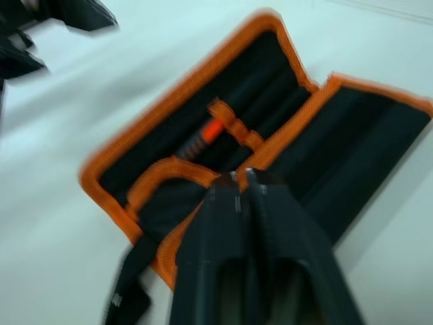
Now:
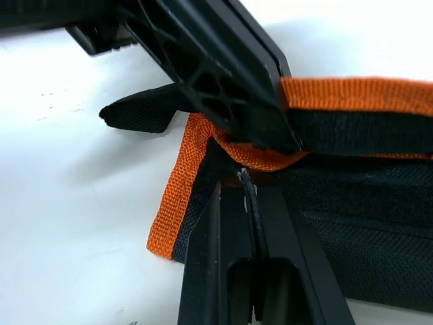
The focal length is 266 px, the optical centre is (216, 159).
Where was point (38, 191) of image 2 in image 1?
[85, 246]
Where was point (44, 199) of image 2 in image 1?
[89, 249]
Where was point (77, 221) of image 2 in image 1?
[109, 259]
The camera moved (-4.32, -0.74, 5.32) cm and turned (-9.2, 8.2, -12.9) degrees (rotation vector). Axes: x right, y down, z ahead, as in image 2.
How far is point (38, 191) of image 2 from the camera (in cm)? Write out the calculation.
In image 1: (85, 246)
Lens distortion: small
Corrected for the turn = (85, 246) rotated by (9.2, -8.2, 12.9) degrees = (26, 169)
Parallax in y = 169 - 191 = -22 px
Pixels from centre = 169 - 159 = 10 px
Depth = (focal length * move down - pixels from centre * move ahead) / parallax = (266 * (-0.74) - 10 * 5.32) / (-22) = (-196.84 - 53.2) / (-22) = -250.04 / (-22) = 11.4 cm
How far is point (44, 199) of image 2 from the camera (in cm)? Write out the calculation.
In image 1: (89, 249)
Lens distortion: small
Corrected for the turn = (89, 249) rotated by (9.2, -8.2, 12.9) degrees = (30, 173)
Parallax in y = 173 - 199 = -26 px
Pixels from centre = 173 - 159 = 14 px
Depth = (focal length * move down - pixels from centre * move ahead) / parallax = (266 * (-0.74) - 14 * 5.32) / (-26) = (-196.84 - 74.48) / (-26) = -271.32 / (-26) = 10.4 cm
